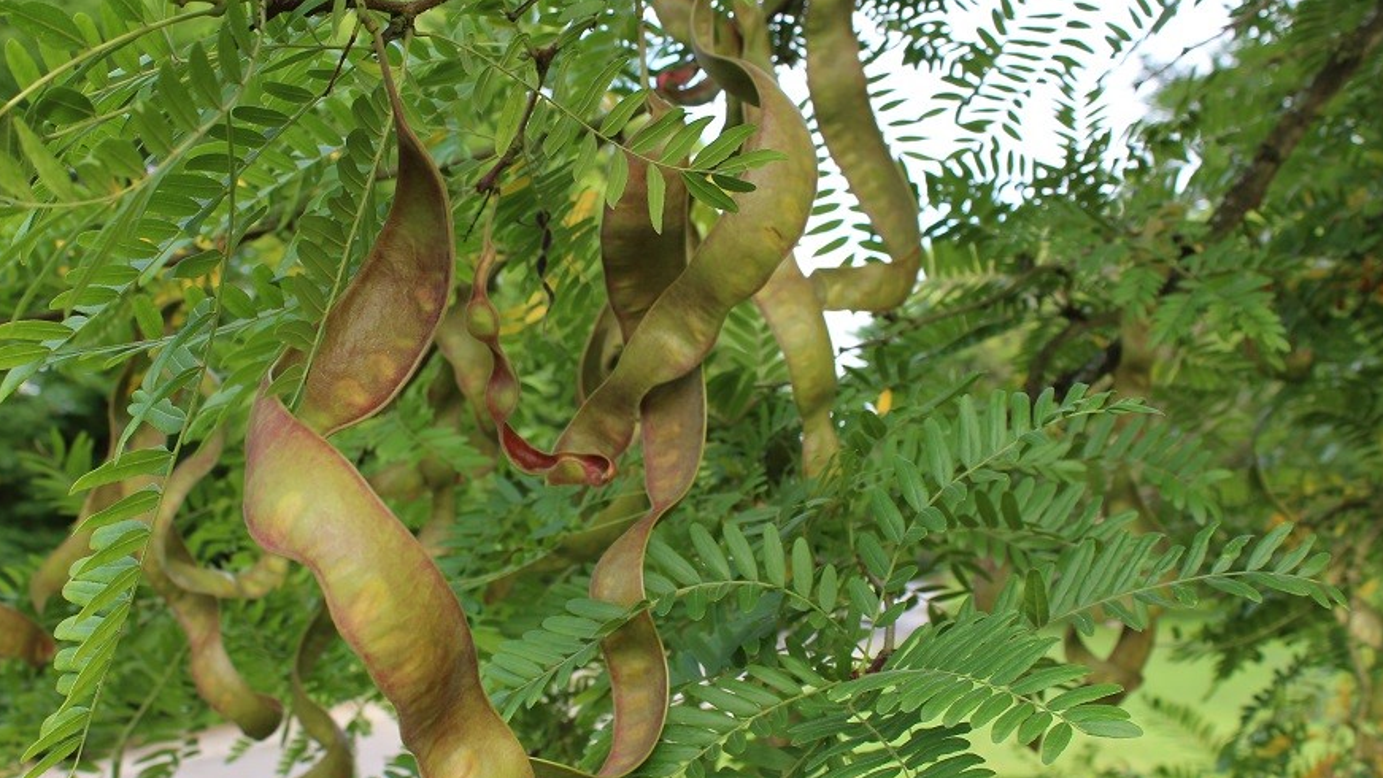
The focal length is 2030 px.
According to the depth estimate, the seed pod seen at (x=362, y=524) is 47.3 cm from the camera.
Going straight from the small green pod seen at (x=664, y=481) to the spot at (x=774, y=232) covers 8.1 cm.
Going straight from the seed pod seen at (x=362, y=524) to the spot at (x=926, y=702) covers 17.1 cm.
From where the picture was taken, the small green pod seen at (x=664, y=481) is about 60.2 cm away.
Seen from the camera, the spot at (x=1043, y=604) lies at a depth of 61.2 cm.
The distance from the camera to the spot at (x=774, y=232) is 58.0 cm.
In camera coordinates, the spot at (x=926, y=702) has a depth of 55.0 cm.
